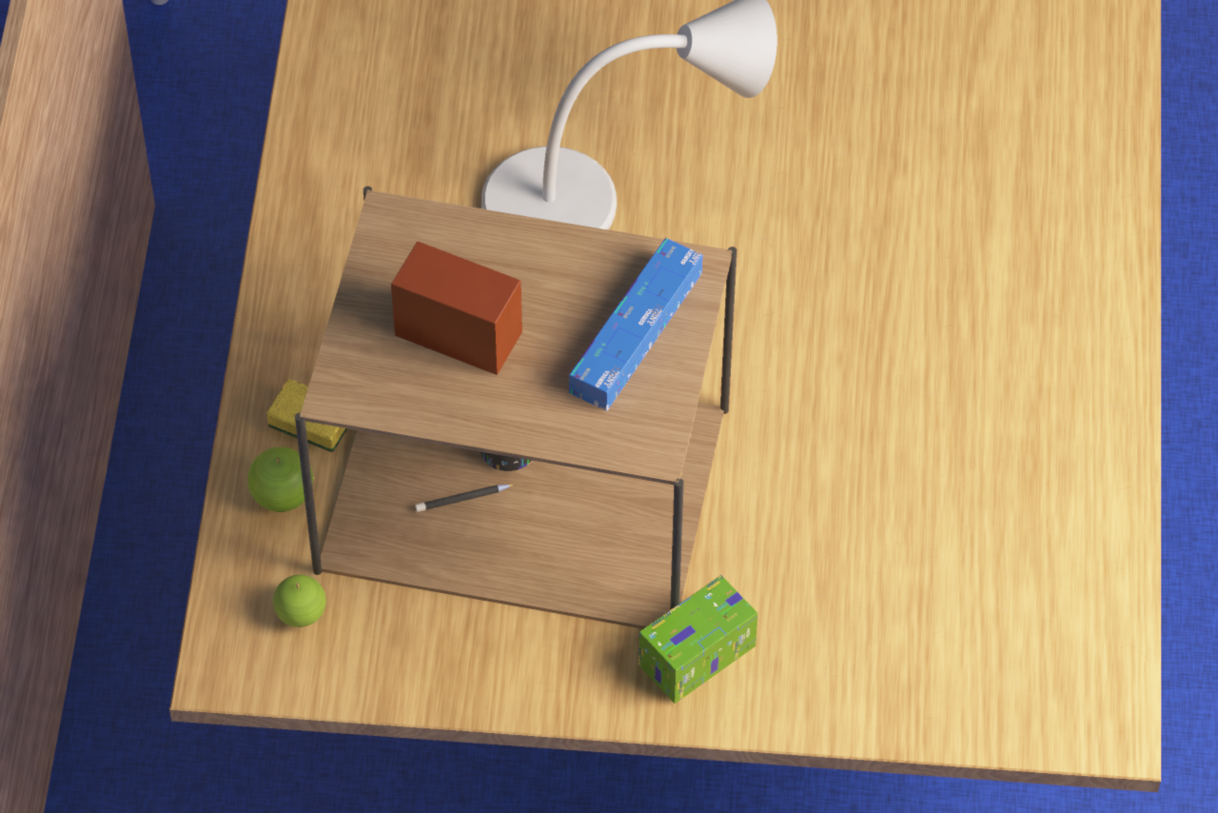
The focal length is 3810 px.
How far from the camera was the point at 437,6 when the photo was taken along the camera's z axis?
4.852 meters

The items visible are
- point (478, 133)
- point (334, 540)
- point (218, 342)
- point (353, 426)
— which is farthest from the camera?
point (218, 342)

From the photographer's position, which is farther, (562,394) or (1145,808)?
(1145,808)

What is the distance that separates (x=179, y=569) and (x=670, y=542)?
1010 mm

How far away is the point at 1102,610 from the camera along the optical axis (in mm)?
4356

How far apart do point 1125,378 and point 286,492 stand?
1007 millimetres

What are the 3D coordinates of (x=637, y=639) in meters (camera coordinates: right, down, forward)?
(0.032, 0.265, 4.333)

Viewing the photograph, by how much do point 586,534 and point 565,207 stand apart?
46.5 centimetres

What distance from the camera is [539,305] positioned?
13.777 ft

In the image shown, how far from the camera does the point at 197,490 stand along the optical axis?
5235 millimetres

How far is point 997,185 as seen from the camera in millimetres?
4695

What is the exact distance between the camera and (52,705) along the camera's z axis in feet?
16.307

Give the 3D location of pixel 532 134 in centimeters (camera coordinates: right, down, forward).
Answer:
(-9.5, -33.8, 473.7)

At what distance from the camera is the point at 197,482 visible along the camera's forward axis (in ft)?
17.201

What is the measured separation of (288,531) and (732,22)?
791 mm

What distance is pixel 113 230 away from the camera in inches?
203.97

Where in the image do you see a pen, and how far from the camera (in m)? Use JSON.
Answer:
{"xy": [460, 497], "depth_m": 4.420}
